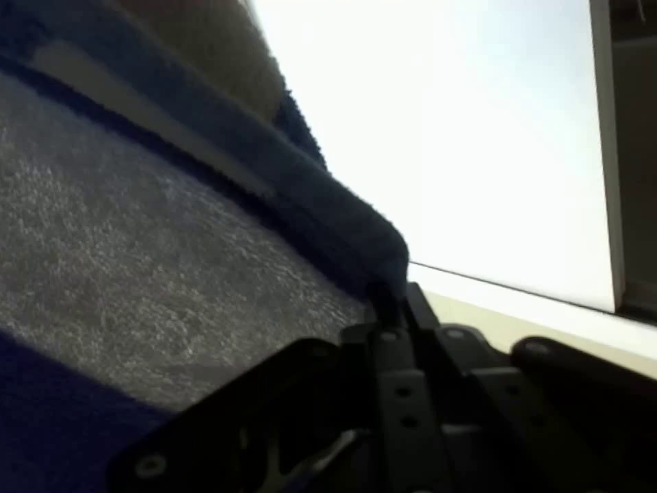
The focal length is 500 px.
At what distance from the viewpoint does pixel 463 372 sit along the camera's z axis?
0.110 meters

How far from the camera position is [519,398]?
9.7 cm

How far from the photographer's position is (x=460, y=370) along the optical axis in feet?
0.368

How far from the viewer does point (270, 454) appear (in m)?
0.102

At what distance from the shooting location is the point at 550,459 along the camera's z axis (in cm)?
7.9

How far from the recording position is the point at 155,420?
16.6 cm

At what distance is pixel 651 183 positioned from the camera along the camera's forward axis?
5.378 feet

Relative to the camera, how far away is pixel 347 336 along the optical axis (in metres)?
0.136
